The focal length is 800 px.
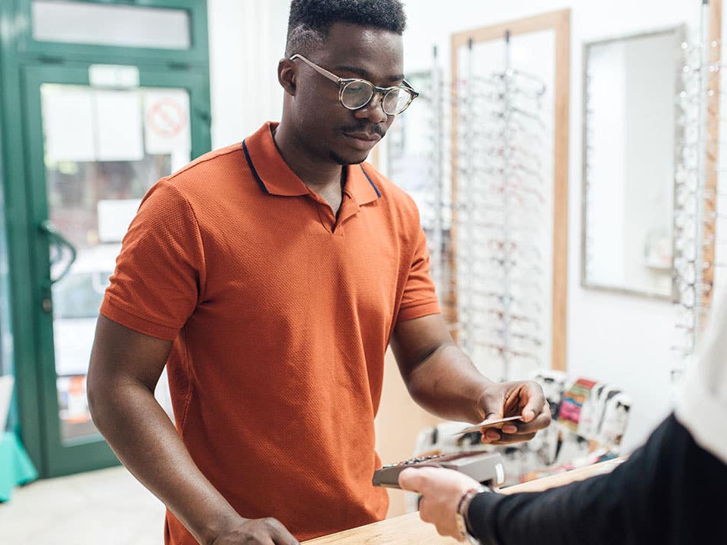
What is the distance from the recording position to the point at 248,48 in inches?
185

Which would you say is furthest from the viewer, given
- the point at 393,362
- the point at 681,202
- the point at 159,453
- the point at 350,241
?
the point at 393,362

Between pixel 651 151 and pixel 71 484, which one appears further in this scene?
pixel 71 484

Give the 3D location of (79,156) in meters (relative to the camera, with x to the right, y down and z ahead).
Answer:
(-1.51, -0.62, 4.31)

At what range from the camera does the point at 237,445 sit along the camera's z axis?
4.53 feet

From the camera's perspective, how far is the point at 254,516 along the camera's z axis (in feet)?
4.59

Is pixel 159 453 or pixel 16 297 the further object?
pixel 16 297

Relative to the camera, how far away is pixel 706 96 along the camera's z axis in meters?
2.44

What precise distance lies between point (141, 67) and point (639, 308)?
2918mm

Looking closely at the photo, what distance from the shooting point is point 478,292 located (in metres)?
3.50

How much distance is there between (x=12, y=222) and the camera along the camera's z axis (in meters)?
4.18

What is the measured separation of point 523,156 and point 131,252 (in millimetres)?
2423

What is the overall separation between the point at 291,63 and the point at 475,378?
0.69 meters

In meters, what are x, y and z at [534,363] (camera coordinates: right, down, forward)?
(0.75, 0.40, 3.52)

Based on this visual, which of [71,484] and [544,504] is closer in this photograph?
[544,504]

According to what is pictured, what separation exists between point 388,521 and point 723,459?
862mm

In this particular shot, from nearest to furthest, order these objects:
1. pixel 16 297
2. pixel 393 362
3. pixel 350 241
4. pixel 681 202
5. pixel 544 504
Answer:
1. pixel 544 504
2. pixel 350 241
3. pixel 681 202
4. pixel 393 362
5. pixel 16 297

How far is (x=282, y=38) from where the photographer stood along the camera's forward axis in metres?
4.74

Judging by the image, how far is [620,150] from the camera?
2978mm

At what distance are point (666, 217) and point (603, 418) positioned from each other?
74cm

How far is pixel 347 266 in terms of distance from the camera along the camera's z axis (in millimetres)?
1459

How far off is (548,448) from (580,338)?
527 millimetres

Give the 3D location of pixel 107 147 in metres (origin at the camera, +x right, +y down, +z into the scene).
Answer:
(-1.39, -0.67, 4.37)
